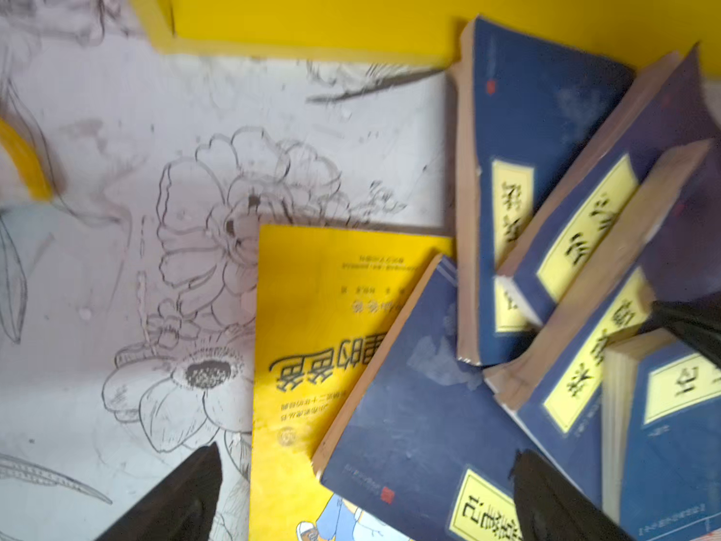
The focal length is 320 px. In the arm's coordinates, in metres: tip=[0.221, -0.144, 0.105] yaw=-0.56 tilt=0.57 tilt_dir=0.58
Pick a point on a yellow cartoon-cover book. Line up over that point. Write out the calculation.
Yellow cartoon-cover book: pixel (336, 278)
Where the gripper would land: (329, 393)
Gap right in the image ~ 0.004 m
Gap up in the image ~ 0.057 m
Image right, in the arm's axes = (cos(yaw), sin(yaw)) = (cos(-0.56), sin(-0.56)) = (0.847, -0.531)
Image up, in the arm's axes = (-sin(yaw), cos(yaw)) = (0.531, 0.847)
Move = gap right * image right + gap up * image up = 0.004 * (0.847, -0.531) + 0.057 * (0.531, 0.847) = (0.034, 0.046) m
New position = tip + move = (0.221, -0.144) + (0.034, 0.046) = (0.255, -0.098) m
Distance to move = sqrt(0.034**2 + 0.046**2) = 0.057 m
Already lined up (within 0.02 m)? 0.057 >= 0.02, so no
